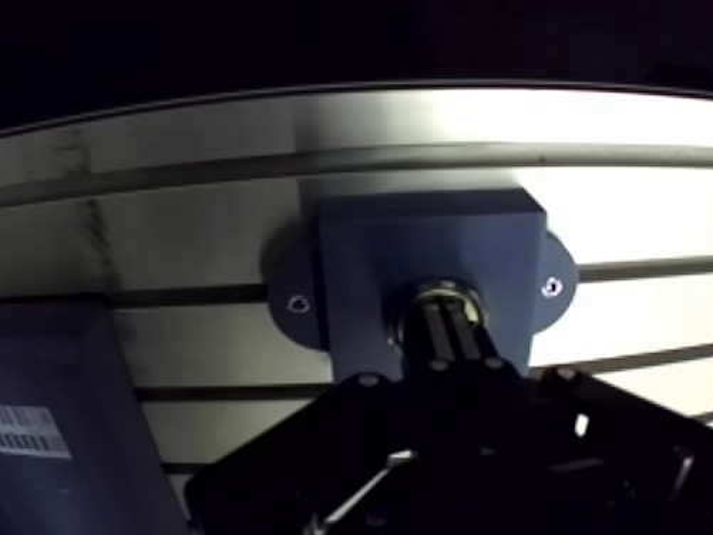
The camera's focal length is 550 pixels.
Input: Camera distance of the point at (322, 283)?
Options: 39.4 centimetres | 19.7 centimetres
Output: 19.7 centimetres
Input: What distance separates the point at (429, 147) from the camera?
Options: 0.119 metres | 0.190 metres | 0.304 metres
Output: 0.190 metres
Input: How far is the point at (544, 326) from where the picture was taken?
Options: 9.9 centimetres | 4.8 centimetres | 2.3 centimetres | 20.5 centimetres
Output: 20.5 centimetres
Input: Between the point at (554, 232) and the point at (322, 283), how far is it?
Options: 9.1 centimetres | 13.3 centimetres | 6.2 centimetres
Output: 9.1 centimetres
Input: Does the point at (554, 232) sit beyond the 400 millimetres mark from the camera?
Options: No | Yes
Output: No
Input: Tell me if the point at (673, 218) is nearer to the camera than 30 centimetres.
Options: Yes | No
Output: Yes
